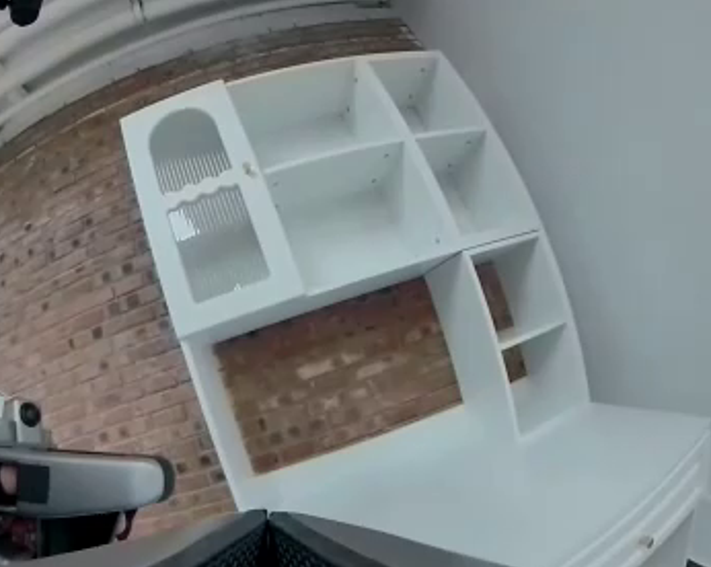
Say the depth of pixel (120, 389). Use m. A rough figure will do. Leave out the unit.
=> 0.76
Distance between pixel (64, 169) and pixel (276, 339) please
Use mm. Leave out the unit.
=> 1125
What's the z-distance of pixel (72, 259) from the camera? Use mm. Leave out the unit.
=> 824
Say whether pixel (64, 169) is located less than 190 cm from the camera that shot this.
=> Yes
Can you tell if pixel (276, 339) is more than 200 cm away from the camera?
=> No
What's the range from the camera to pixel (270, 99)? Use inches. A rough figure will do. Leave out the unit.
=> 35
